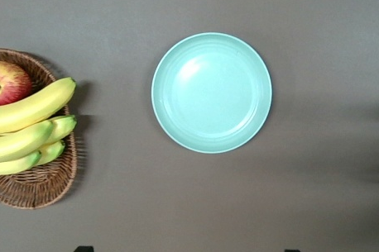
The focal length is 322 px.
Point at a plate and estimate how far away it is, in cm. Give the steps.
Pixel: (213, 139)
Opposite edges: (211, 32), (211, 153)
Size in pixels = 153 - 32 = 121 px
Actual size ~ 19.9 cm
Distance from the camera = focal length * actual size / size in pixels = 322 * 19.9 / 121 = 53.0 cm
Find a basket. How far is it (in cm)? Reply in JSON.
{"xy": [33, 188], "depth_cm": 58.9}
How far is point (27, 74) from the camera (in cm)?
51.9
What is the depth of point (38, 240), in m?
0.626
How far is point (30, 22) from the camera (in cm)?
53.1
